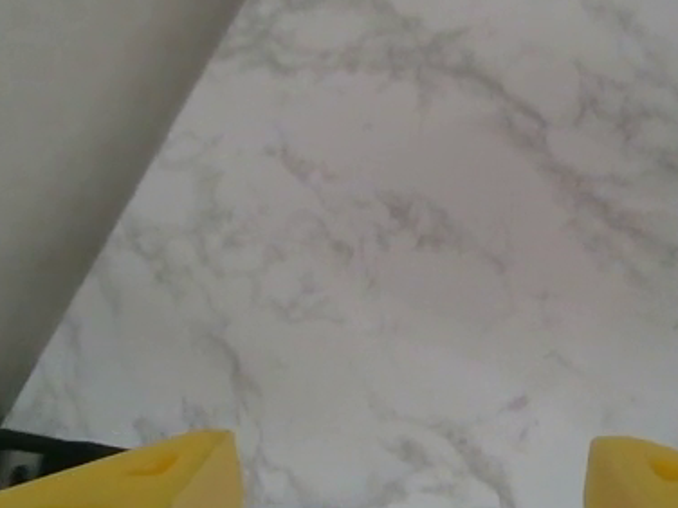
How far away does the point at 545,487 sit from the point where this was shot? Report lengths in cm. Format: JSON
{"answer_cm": 42.8}
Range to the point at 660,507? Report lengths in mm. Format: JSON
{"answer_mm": 69}
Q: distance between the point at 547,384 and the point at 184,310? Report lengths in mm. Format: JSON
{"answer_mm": 335}
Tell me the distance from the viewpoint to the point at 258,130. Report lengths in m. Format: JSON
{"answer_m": 0.676}
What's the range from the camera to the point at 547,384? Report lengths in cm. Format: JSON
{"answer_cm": 44.6}
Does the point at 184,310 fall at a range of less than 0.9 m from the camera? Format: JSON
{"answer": true}
